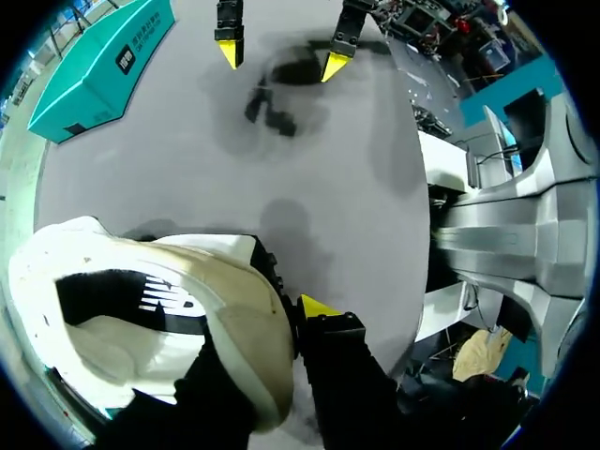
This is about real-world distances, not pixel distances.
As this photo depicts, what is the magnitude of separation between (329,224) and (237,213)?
0.136 metres

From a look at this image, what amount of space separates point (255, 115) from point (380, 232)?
279 mm

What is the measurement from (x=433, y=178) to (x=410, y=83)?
4.547ft

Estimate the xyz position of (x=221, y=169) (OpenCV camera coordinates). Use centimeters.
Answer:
(-10.4, -8.1, 27.2)

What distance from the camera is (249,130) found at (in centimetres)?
27.9

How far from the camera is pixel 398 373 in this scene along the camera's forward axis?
0.314 metres

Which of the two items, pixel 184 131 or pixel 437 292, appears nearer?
pixel 184 131

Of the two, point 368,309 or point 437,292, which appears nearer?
point 368,309

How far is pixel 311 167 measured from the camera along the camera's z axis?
293mm

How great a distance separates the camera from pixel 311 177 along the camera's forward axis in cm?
29.3

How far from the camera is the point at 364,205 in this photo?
1.002ft

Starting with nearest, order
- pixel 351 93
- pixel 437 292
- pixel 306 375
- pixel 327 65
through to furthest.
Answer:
pixel 327 65 → pixel 306 375 → pixel 351 93 → pixel 437 292

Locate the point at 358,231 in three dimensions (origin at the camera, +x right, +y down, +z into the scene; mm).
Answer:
(105, 11, 303)

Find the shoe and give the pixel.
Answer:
(188,310)

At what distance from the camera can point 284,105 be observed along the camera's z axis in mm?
289

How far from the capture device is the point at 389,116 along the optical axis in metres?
0.322

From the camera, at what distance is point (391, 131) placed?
0.321m

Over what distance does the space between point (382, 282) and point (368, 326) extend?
85 mm
